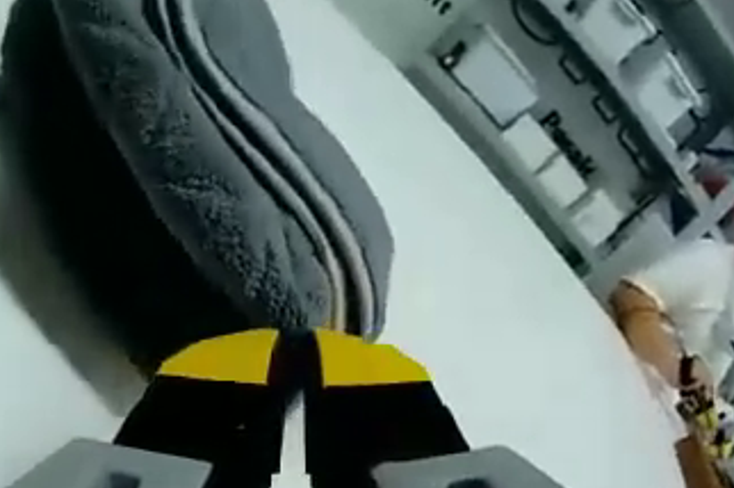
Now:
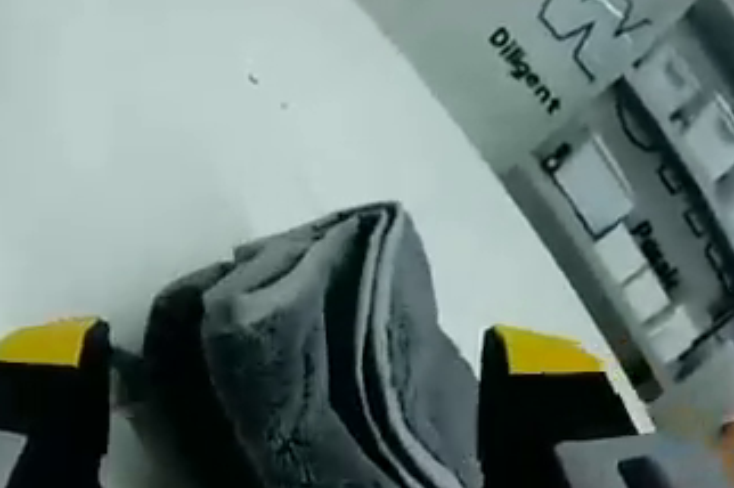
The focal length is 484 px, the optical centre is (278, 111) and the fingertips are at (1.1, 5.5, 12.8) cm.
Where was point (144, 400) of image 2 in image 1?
[2, 116]
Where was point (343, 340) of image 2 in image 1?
out of view
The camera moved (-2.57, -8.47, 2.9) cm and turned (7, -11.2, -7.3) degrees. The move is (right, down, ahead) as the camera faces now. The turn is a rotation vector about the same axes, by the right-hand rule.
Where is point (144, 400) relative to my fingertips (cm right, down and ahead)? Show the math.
Match in image 1: (2, 116)
Lens distortion: too large to triangulate
Depth by eye ≈ 15.5 cm
Right of the camera ≈ -5.1 cm
Down from the camera ≈ 11.0 cm
Offset = (right, down, depth) − fingertips = (-5.1, 11.0, 15.5) − (1.1, 5.5, 12.8) = (-6.2, 5.5, 2.7) cm
Between the fingers? no
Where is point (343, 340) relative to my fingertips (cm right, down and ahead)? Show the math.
Match in image 1: out of view, so can't triangulate
Depth by eye ≈ 13.3 cm
Right of the camera ≈ 1.9 cm
Down from the camera ≈ 6.9 cm
Offset = (right, down, depth) − fingertips = (1.9, 6.9, 13.3) − (1.1, 5.5, 12.8) = (0.8, 1.4, 0.5) cm
Between the fingers? maybe
